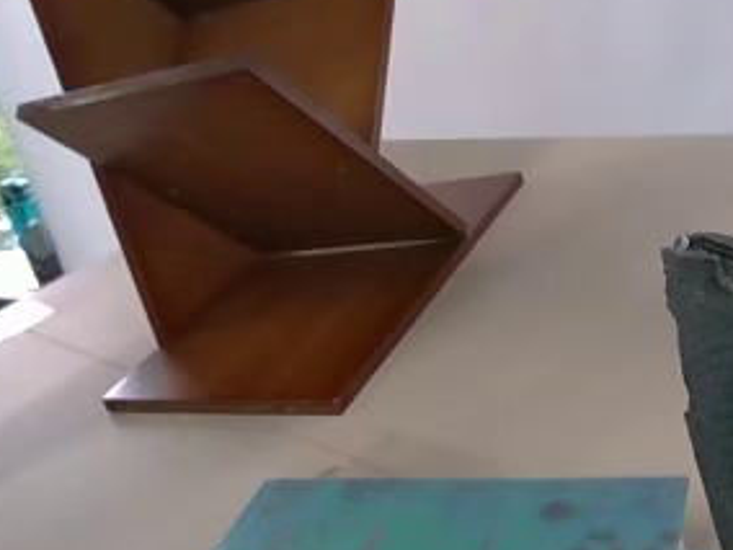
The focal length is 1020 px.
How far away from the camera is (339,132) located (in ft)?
1.77

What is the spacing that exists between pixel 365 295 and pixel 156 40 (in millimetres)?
226

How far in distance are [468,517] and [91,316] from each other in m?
0.47

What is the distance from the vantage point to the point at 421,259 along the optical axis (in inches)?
25.39

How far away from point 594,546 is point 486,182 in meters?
0.44

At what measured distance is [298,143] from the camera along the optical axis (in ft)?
1.81

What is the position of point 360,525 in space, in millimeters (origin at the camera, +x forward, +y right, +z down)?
(386, -3, 91)

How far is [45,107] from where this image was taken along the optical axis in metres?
0.55

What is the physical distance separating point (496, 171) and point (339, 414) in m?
0.33

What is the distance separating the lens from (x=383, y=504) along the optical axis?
1.285ft

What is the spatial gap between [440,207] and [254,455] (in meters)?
0.20

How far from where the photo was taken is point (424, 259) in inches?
25.33

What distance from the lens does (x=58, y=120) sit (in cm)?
56.1

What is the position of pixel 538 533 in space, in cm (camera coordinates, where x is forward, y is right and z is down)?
(35.2, 5.5, 8.3)

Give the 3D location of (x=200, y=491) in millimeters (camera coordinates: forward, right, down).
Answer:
(496, -80, 104)

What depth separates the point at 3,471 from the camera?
572 mm

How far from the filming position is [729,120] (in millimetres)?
908
